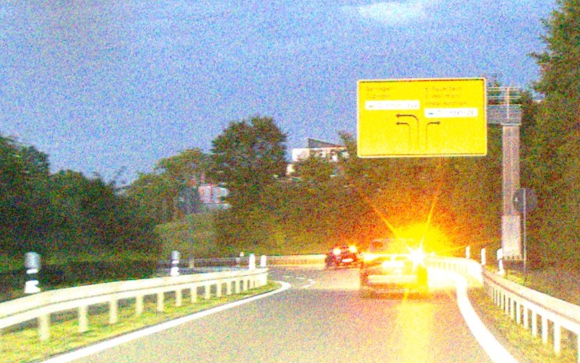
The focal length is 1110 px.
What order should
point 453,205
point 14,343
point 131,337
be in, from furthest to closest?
point 453,205
point 131,337
point 14,343

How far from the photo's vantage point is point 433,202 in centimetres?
7571

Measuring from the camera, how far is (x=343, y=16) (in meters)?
52.7

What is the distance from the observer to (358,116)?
5275 centimetres

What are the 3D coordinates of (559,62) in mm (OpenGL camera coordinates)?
(9253, 3898, -38082)

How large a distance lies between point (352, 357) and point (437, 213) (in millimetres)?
61756

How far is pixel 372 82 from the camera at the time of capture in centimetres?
5280

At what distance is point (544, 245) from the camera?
170 ft

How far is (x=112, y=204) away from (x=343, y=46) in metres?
18.4

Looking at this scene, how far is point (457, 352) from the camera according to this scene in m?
14.8

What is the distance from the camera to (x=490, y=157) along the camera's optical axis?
6373 centimetres

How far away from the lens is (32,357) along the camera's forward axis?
14276mm

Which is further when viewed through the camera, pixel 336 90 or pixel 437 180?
pixel 437 180

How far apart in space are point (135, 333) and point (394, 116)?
3576cm

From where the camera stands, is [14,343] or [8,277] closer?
[14,343]

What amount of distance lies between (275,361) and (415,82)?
39.9 meters

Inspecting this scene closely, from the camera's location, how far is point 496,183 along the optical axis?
6489cm

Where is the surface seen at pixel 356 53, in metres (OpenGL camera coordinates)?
(3.17, 5.75, -52.66)

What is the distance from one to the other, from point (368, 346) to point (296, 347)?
1.04m

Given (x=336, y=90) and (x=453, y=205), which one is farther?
(x=453, y=205)

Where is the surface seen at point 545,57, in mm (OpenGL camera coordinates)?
(8733, 4012, -38054)

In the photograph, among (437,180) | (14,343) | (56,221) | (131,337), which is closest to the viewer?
(14,343)

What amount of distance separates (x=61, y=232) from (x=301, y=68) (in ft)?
74.9
